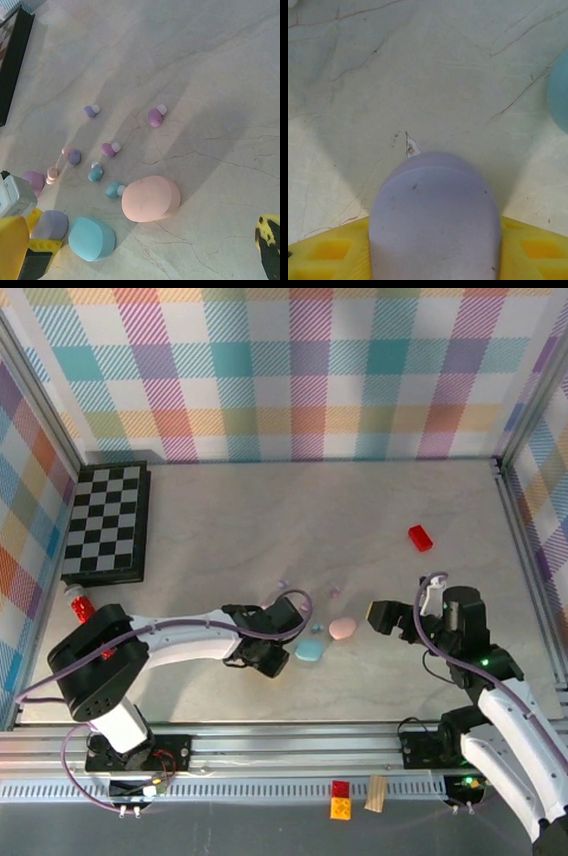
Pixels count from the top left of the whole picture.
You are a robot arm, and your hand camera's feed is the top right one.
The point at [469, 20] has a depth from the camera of 8 cm.
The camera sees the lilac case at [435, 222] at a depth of 6 cm.
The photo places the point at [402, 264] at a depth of 7 cm.
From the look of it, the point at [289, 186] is 9 cm from the camera.
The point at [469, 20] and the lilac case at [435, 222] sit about 7 cm from each other.
